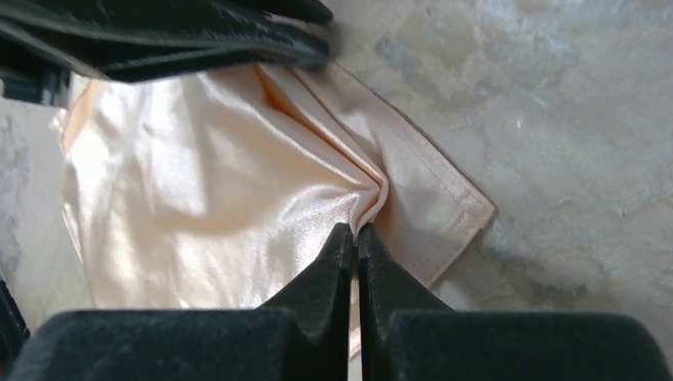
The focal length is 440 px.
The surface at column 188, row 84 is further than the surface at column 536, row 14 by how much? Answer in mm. 84 millimetres
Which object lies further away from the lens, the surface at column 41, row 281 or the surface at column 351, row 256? The surface at column 41, row 281
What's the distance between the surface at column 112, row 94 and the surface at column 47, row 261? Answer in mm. 214 millimetres
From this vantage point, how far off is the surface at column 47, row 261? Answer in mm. 395 millimetres
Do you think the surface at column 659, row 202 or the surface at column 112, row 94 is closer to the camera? The surface at column 659, row 202
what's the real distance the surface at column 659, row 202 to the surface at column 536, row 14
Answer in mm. 63 millimetres
